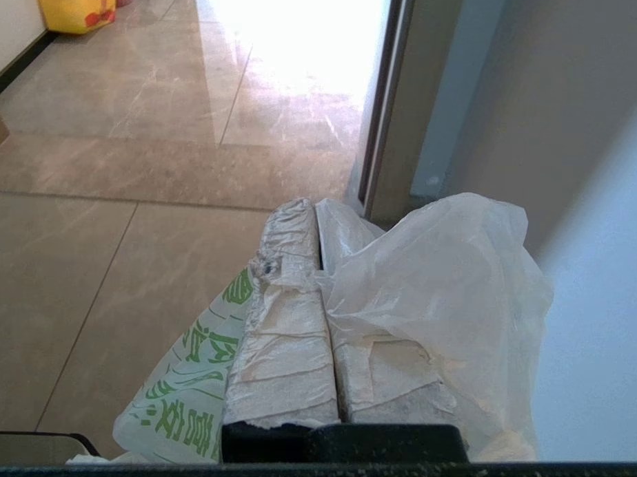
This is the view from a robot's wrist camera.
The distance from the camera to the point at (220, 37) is 1.69 metres.
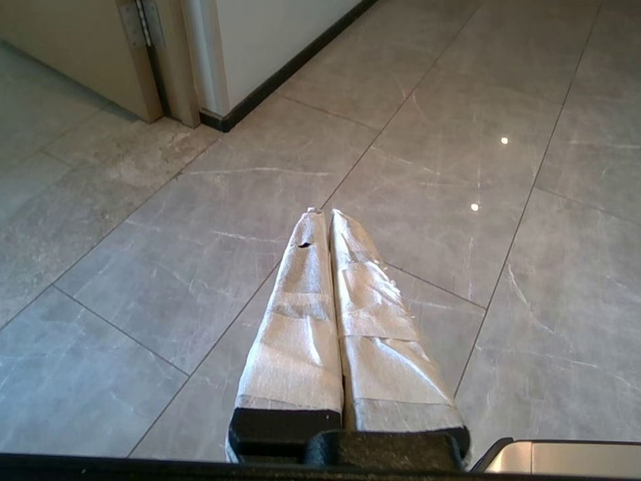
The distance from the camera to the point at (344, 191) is 1.07 metres.
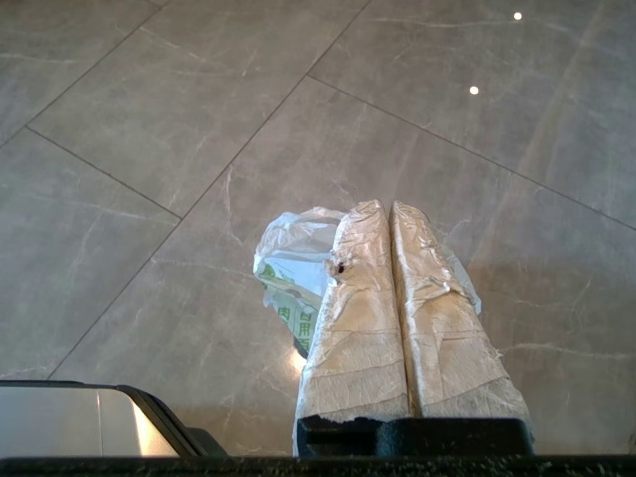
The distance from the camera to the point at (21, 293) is 0.75 metres.
